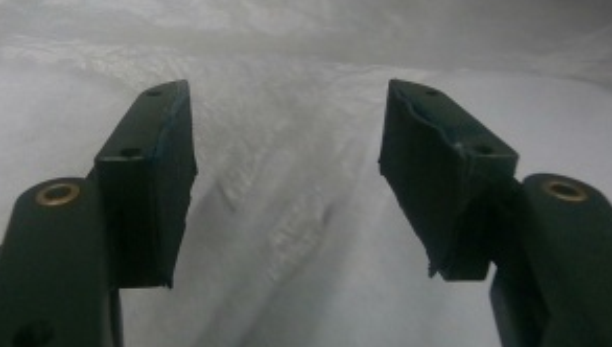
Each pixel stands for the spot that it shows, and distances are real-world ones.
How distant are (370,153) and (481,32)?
2.51 inches

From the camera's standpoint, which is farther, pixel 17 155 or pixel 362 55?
pixel 362 55

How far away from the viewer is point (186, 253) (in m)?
0.106

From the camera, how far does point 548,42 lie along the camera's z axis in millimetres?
161

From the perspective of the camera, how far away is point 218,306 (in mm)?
103

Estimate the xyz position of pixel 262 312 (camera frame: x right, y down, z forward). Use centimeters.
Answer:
(-1.0, 3.2, 10.5)

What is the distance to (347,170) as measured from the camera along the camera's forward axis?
0.125 m

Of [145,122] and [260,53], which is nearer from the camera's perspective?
[145,122]

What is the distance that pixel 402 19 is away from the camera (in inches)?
5.92

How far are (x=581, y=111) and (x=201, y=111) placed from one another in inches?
4.69

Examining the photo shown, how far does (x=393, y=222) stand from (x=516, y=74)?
0.070 m

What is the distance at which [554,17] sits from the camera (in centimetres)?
16.4

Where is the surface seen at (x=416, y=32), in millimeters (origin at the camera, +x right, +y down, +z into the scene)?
(36, -46, 149)

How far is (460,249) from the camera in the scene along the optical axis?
2.82 inches

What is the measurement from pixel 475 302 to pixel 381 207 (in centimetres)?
3.2

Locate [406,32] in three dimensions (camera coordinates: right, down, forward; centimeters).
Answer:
(3.2, -4.6, 14.9)

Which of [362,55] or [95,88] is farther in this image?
[362,55]

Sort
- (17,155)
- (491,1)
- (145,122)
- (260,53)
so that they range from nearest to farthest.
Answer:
(145,122) < (17,155) < (260,53) < (491,1)

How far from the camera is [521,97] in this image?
0.481ft

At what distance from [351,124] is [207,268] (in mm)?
57

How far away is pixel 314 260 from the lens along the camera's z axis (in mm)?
113

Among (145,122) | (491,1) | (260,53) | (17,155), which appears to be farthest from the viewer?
(491,1)
